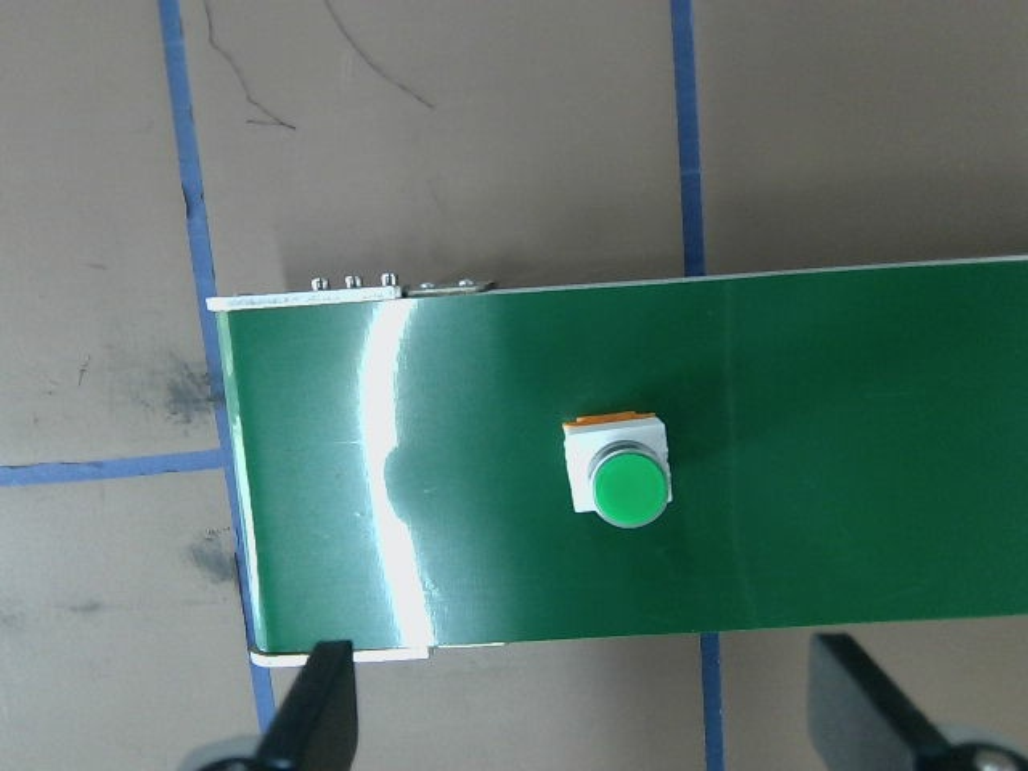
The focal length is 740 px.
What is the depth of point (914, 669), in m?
0.391
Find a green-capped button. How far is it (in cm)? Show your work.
Pixel: (630, 482)
Opposite edges: (594, 496), (666, 482)
Size in pixels = √((666 - 594)² + (496 - 482)²) = 73 px
Real size ≈ 2.6 cm
Distance = focal length · real size / size in pixels = 740 · 2.6 / 73 = 26.4 cm
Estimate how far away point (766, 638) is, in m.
0.391
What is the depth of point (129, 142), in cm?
36.2
